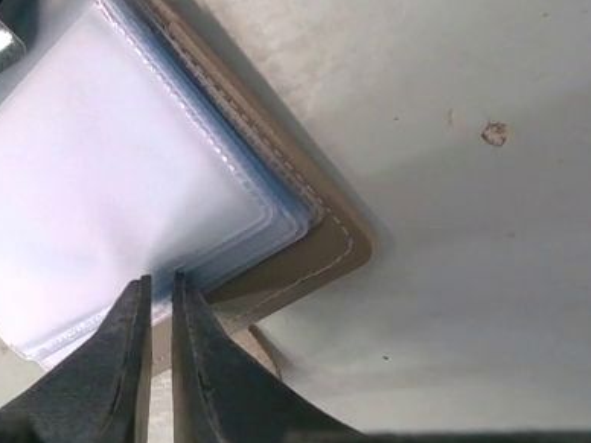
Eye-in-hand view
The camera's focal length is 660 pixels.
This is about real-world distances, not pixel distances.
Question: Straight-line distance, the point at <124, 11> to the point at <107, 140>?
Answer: Roughly 2.7 centimeters.

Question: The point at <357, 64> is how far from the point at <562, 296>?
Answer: Roughly 5.4 centimeters.

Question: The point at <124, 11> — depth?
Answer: Roughly 11.5 centimeters.

